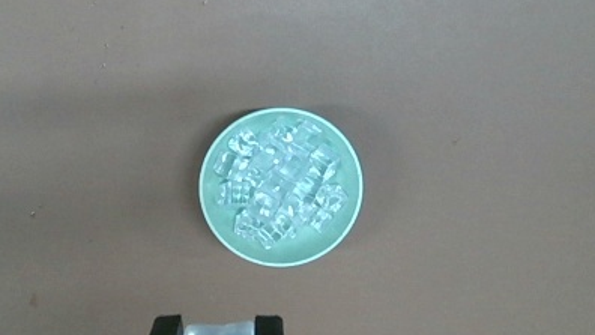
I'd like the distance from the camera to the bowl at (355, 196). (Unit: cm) The bowl at (355, 196) sits about 48.6 cm away.
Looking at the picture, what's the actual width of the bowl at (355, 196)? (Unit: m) About 0.137 m, judging by the image.
